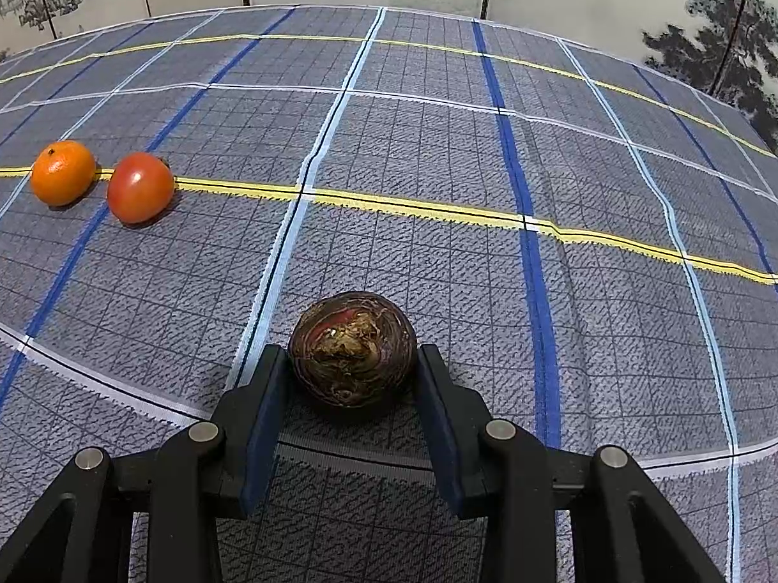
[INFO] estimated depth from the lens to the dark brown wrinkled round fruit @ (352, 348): 10.2cm
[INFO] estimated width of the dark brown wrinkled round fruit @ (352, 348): 3.6cm
